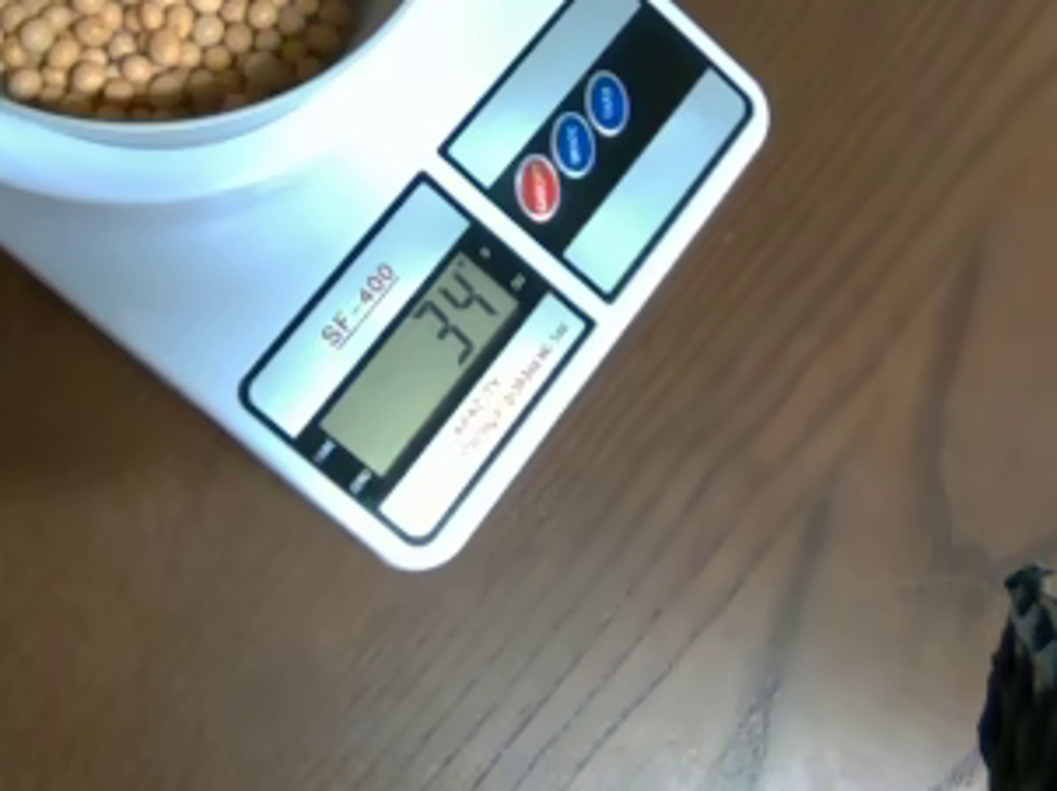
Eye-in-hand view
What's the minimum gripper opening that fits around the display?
1.9 cm
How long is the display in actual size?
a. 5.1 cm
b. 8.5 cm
a
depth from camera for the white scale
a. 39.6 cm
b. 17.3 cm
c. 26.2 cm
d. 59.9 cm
c
